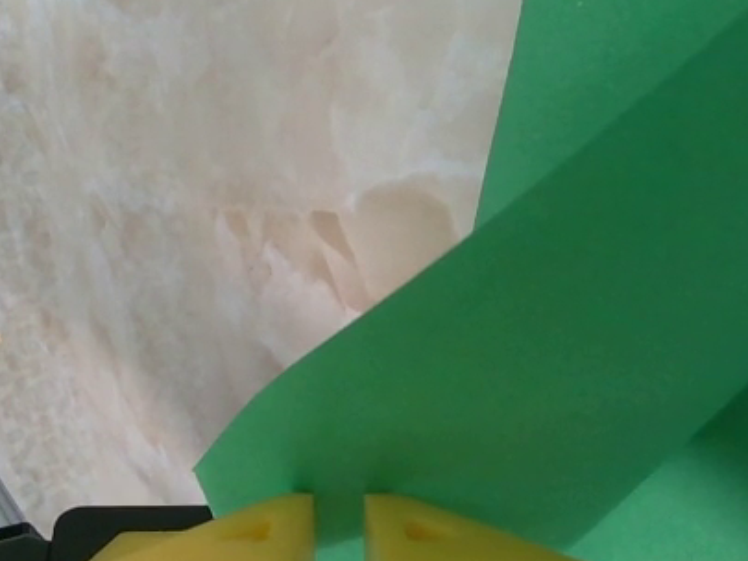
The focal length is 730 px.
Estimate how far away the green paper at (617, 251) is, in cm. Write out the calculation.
True size: about 3.2 cm
Edge pixels: (552, 171), (734, 393)
Size in the image = sqrt((734 - 552)^2 + (393 - 171)^2) = 287 px
Depth = focal length * true size / size in the image = 730 * 3.2 / 287 = 8.1 cm
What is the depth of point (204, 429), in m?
0.220
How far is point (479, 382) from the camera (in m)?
0.087
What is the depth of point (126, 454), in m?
0.287
